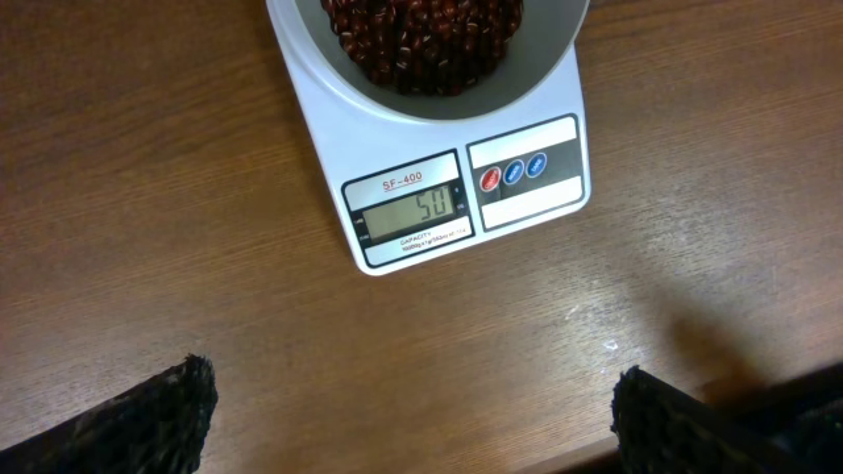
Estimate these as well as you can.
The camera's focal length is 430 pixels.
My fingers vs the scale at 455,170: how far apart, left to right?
right by 1.9cm
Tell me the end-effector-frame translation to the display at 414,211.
left by 0.4cm / down by 2.4cm / forward by 16.0cm
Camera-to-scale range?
24.5cm
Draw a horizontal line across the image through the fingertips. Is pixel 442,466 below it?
yes
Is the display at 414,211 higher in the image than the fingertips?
yes
